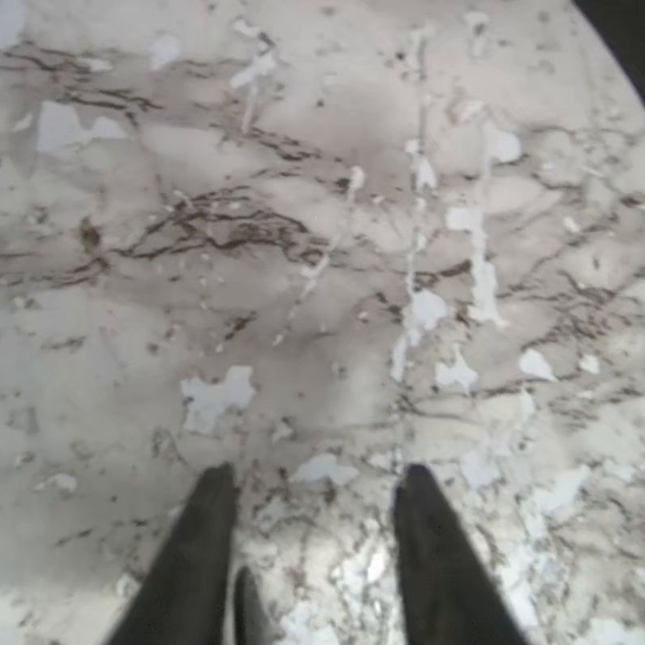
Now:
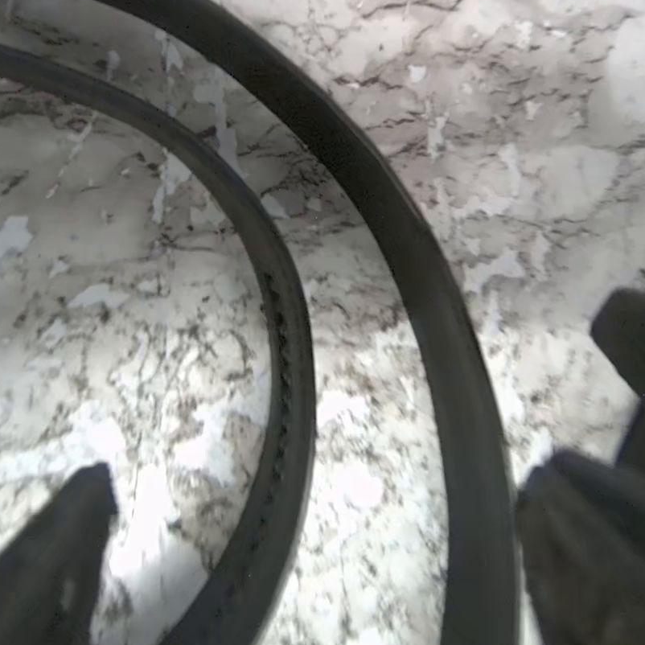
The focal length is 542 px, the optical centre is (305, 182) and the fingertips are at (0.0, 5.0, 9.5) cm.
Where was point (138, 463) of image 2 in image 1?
out of view
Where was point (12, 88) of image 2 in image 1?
[245, 213]
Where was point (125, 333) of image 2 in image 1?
[352, 519]
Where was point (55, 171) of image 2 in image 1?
[284, 313]
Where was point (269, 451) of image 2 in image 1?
out of view
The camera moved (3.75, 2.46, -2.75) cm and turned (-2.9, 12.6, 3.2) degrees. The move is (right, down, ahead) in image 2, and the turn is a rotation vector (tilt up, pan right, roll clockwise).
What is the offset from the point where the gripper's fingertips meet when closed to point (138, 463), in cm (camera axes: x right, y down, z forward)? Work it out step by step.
Match in image 1: out of view, so can't triangulate
Depth by eye ≈ 15.2 cm
Right of the camera ≈ -4.7 cm
Down from the camera ≈ 7.4 cm
From the fingertips = (right, down, depth) - fingertips = (-4.7, 7.4, 15.2) - (0.0, 5.0, 9.5) = (-4.7, 2.4, 5.7) cm
Between the fingers? no
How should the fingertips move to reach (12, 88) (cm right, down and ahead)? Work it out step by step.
Match in image 1: (245, 213)
Lens distortion: small
Corrected for the turn = (245, 213) rotated by (2.9, -12.6, -3.2) degrees = (121, 193)
Shift in x = 121 - 12 = 109 px
Pixels from centre = 121 - 305 = -184 px
Depth = (focal length × move right - pixels from centre × move ahead) / shift = (542 × 3.75 - (-184) × (-2.75)) / 109 = (2032.5 - 506) / 109 = 1526.5 / 109 = 14.0 cm
Right of the camera = (x - centre x) × depth / focal length = (12 - 305) × 14.0 / 542 = -7.6 cm
Down from the camera = (y - centre y) × depth / focal length = (88 - 182) × 14.0 / 542 = -2.4 cm
From the fingertips = (right, down, depth) - fingertips = (-7.6, -2.4, 14.0) - (0.0, 5.0, 9.5) = (-7.6, -7.4, 4.5) cm
Between the fingers? no
